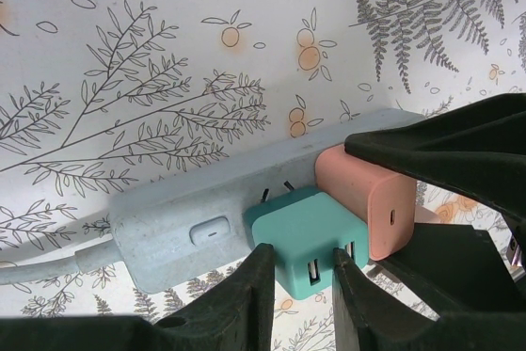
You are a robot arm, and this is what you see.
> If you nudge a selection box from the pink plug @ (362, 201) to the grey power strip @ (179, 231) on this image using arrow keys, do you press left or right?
left
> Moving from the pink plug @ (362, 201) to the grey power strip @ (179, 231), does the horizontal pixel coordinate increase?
no
